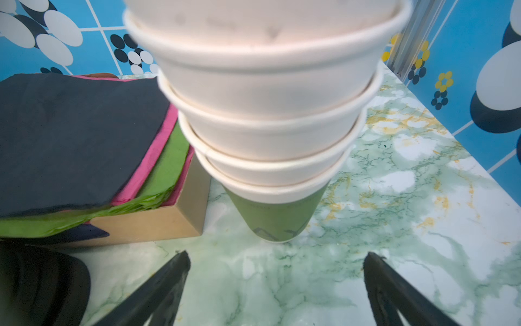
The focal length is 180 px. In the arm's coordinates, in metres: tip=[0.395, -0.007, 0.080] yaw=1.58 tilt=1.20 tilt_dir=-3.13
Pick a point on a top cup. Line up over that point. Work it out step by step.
Top cup: pixel (286, 80)
Spot straight below the gripper: (274, 286)
Error right in the image ≈ 0.004 m
Error up in the image ≈ 0.017 m
Image right, in the arm's axes = (cos(yaw), sin(yaw)) = (cos(1.58), sin(1.58)) = (-0.009, 1.000)
Image up, in the arm's axes = (-sin(yaw), cos(yaw)) = (-1.000, -0.009)
Move = error right · image right + error up · image up = 0.004 · (-0.009, 1.000) + 0.017 · (-1.000, -0.009) = (-0.017, 0.004) m
Target = tip + move = (0.395, -0.007) + (-0.017, 0.004) = (0.378, -0.003) m
Length of the move = √((-0.017)² + 0.004²) = 0.017 m
Lined up already (within 0.02 m)? 0.017 < 0.02, so yes
